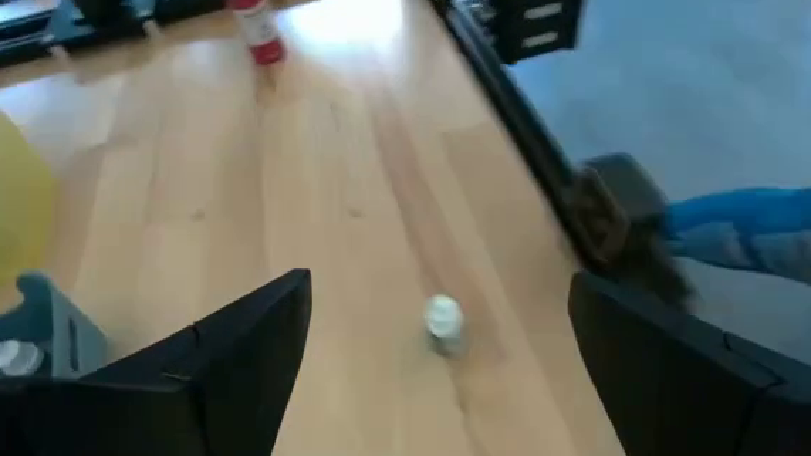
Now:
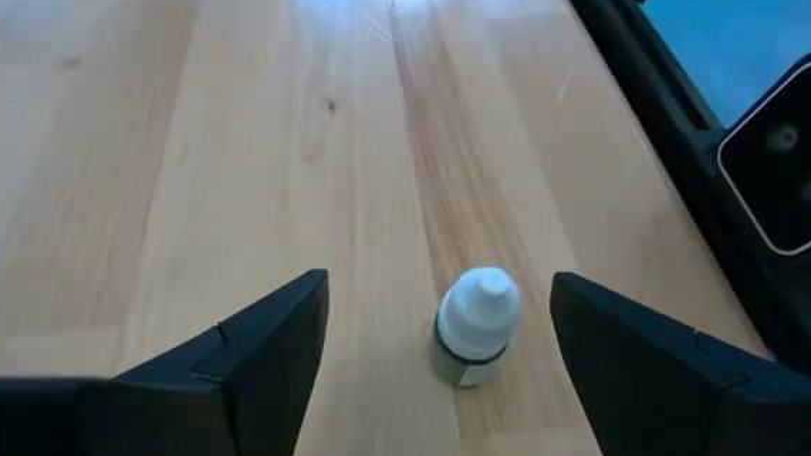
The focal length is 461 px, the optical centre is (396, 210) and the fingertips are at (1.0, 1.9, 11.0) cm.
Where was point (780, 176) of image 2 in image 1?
[591, 220]
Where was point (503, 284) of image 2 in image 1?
[446, 303]
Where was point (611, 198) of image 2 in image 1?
[521, 236]
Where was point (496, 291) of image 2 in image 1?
[444, 306]
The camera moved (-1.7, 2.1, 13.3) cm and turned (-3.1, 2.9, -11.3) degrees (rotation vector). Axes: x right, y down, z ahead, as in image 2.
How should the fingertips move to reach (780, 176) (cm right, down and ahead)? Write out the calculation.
Same point in image 1: (591, 220)
Lens distortion: small
Corrected for the turn = (591, 220) rotated by (3.1, -2.9, 11.3) degrees = (561, 230)
Shift in x = 561 - 780 = -219 px
Pixels from centre = 561 - 396 = 165 px
Depth = (focal length * move right - pixels from centre * move ahead) / shift = (461 * (-1.7) - 165 * 13.3) / (-219) = (-783.7 - 2194.5) / (-219) = -2978.2 / (-219) = 13.6 cm
Right of the camera ≈ 11.5 cm
Down from the camera ≈ -1.0 cm
From the fingertips = (right, down, depth) - fingertips = (11.5, -1.0, 13.6) - (1.0, 1.9, 11.0) = (10.5, -2.9, 2.6) cm
Between the fingers? no
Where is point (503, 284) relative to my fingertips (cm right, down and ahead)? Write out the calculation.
Same point in image 1: (446, 303)
Lens distortion: small
Corrected for the turn = (446, 303) rotated by (3.1, -2.9, 11.3) degrees = (406, 283)
Shift in x = 406 - 503 = -97 px
Pixels from centre = 406 - 396 = 10 px
Depth = (focal length * move right - pixels from centre * move ahead) / shift = (461 * (-1.7) - 10 * 13.3) / (-97) = (-783.7 - 133) / (-97) = -916.7 / (-97) = 9.5 cm
Right of the camera = (x - centre x) * depth / focal length = (503 - 396) * 9.5 / 461 = 2.2 cm
Down from the camera = (y - centre y) * depth / focal length = (284 - 210) * 9.5 / 461 = 1.5 cm
From the fingertips = (right, down, depth) - fingertips = (2.2, 1.5, 9.5) - (1.0, 1.9, 11.0) = (1.2, -0.4, -1.5) cm
Between the fingers? yes
